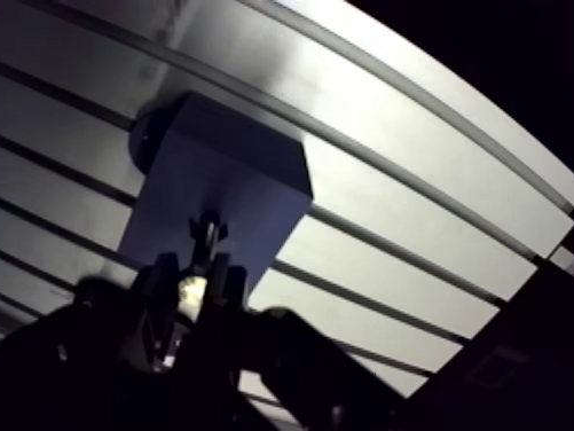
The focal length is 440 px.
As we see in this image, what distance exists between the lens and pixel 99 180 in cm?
27.6

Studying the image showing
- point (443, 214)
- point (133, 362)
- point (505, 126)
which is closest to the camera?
point (133, 362)

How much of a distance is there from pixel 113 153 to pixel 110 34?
0.246 ft

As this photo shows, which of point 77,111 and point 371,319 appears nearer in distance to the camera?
point 77,111

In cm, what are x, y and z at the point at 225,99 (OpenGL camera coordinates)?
(-3.6, 6.8, -24.8)

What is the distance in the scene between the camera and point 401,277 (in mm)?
319

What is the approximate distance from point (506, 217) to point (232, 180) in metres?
0.211

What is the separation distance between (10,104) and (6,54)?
34mm

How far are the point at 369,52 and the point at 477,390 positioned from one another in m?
2.196

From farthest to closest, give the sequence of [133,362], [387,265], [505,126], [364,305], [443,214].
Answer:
[364,305], [387,265], [443,214], [505,126], [133,362]

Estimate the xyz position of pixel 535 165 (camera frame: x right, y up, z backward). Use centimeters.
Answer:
(17.7, 3.6, -27.5)

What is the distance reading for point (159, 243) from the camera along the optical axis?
0.212 meters

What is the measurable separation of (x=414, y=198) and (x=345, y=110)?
0.078 metres

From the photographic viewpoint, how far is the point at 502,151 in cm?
27.7

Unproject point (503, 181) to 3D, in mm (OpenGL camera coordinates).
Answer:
(152, 24, -281)

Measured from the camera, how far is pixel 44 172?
26.5 centimetres

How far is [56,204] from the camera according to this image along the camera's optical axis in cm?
27.7

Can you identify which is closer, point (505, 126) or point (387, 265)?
point (505, 126)

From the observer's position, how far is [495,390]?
1.976m

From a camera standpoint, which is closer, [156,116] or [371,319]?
[156,116]

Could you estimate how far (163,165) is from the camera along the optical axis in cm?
19.3

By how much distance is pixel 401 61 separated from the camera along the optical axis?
0.784 ft

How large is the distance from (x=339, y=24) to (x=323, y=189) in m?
0.104
